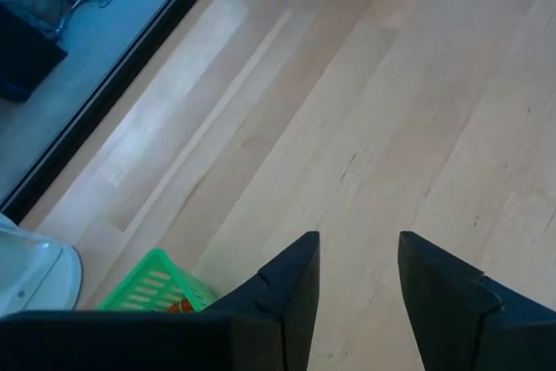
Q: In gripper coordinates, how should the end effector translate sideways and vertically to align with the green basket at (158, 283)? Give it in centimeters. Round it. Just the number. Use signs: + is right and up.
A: [-13, -9]
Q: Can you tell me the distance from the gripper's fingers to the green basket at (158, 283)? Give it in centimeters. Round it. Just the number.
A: 19
